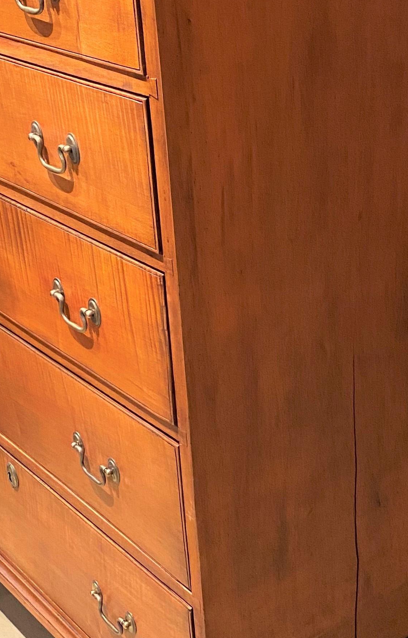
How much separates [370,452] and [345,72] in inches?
21.5

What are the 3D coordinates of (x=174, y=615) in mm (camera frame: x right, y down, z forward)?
(-41, 392, 1426)

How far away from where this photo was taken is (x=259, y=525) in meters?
1.37

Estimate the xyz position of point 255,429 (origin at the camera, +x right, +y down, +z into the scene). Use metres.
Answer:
(0.06, 0.13, 1.30)

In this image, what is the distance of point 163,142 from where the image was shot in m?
1.07

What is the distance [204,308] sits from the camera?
3.86 ft

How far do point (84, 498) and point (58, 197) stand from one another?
49cm

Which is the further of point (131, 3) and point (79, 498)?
point (79, 498)

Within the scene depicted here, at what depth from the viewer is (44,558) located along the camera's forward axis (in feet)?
5.83

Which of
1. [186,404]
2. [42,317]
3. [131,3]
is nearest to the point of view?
[131,3]

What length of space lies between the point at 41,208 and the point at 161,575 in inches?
20.1

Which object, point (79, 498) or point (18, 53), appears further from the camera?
point (79, 498)

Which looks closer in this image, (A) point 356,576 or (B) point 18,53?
(B) point 18,53

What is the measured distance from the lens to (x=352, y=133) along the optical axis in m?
1.25

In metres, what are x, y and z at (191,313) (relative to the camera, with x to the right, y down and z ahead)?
(-0.01, -0.01, 1.17)

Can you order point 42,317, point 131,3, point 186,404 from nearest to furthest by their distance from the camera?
1. point 131,3
2. point 186,404
3. point 42,317

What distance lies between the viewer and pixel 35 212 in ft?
4.47

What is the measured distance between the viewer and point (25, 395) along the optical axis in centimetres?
161

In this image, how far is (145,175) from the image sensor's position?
1110 millimetres

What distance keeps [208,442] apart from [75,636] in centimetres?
66

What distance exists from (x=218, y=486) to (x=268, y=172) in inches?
15.2

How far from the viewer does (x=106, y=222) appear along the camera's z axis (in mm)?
1210

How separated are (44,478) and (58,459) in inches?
3.3
